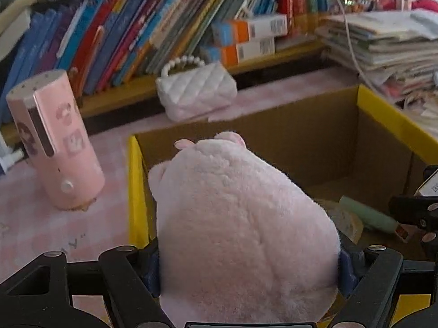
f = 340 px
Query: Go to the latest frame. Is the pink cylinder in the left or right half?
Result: left
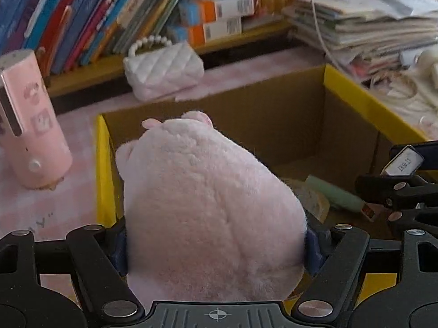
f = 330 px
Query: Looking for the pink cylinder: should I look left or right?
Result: left
